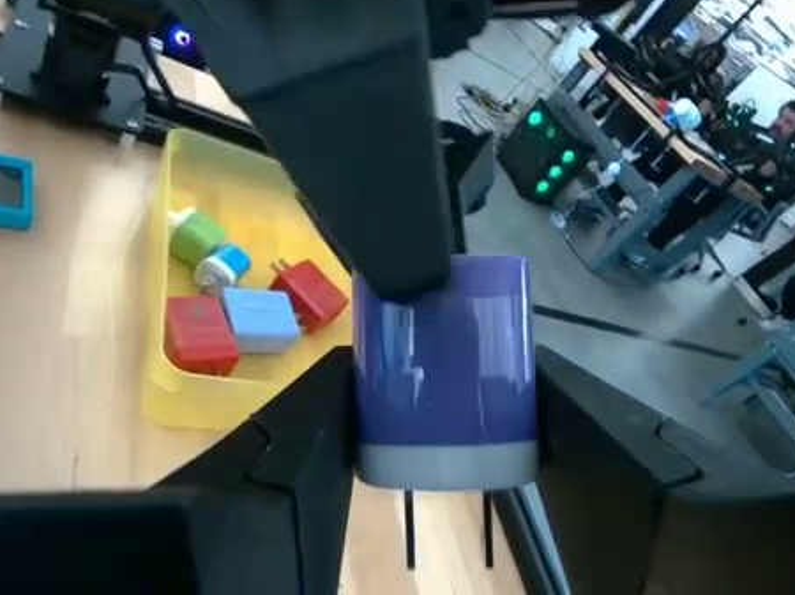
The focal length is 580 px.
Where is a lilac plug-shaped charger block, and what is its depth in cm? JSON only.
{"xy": [442, 346], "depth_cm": 8.5}
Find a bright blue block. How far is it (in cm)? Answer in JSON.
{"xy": [258, 309], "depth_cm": 44.1}
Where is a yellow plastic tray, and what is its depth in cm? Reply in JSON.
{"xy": [219, 179], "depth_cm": 54.0}
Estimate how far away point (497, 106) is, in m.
4.252
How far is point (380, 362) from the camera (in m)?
0.087
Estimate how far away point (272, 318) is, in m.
0.444
